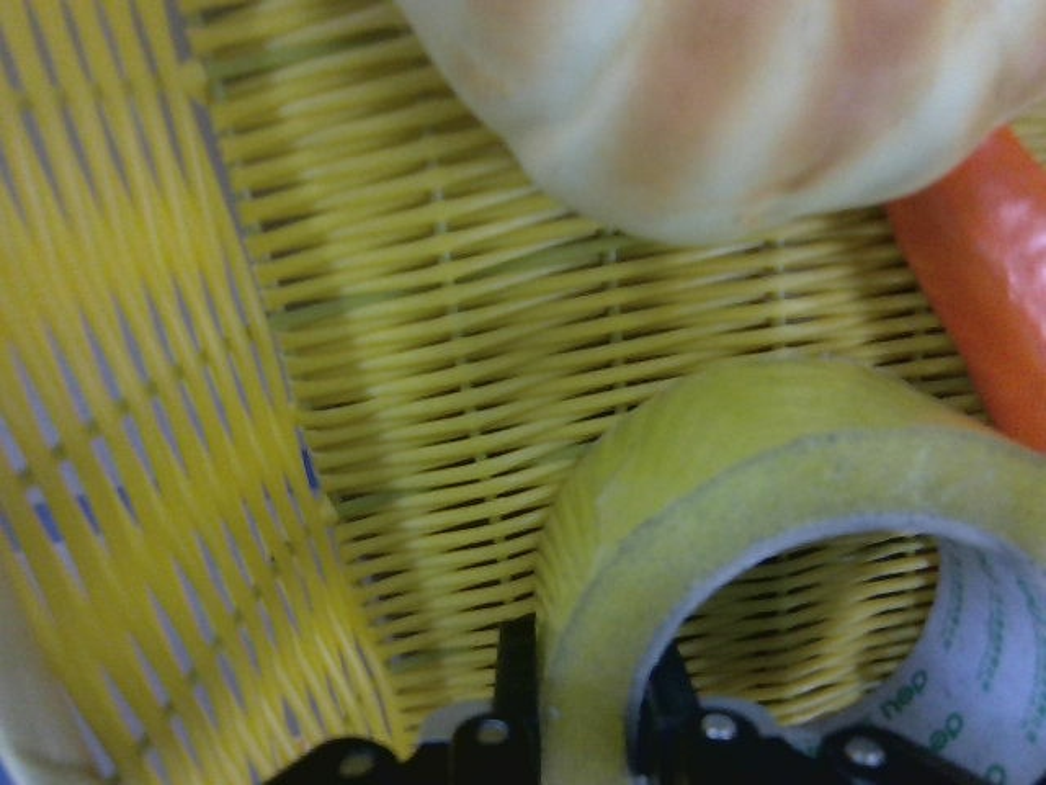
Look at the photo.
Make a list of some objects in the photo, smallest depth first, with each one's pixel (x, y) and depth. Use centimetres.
- red pepper: [973, 239], 13.8 cm
- yellow woven basket: [301, 373], 15.3 cm

